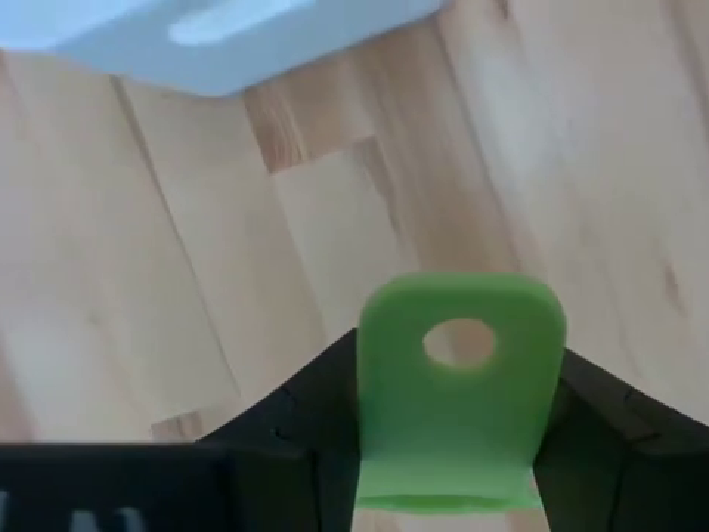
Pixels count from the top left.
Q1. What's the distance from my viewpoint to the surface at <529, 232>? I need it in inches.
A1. Maybe 6.8 in.

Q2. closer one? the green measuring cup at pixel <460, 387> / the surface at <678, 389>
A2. The green measuring cup at pixel <460, 387> is closest.

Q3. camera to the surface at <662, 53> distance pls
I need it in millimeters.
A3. Roughly 159 mm.

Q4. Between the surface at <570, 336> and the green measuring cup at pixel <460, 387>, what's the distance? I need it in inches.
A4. That's roughly 4.5 in.

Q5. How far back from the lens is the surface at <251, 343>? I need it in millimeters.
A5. I'd say 197 mm.

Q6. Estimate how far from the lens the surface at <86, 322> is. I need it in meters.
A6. 0.210 m or so.

